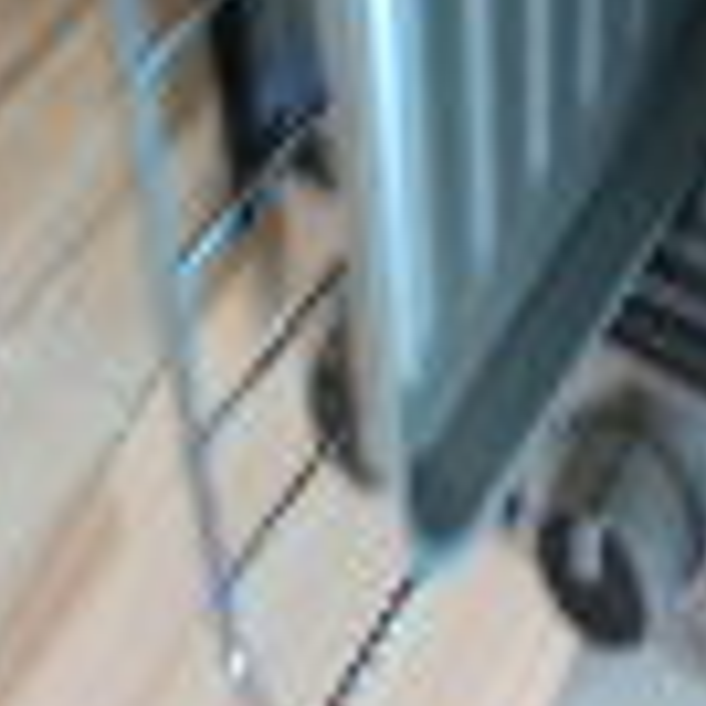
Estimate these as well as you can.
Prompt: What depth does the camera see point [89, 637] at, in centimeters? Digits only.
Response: 34.8

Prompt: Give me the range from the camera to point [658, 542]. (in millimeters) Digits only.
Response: 294

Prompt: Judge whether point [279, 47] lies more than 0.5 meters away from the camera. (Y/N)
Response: N

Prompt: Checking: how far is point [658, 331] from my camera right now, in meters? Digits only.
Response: 0.290

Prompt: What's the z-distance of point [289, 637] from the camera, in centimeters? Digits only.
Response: 44.1

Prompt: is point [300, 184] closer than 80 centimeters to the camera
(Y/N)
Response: Y

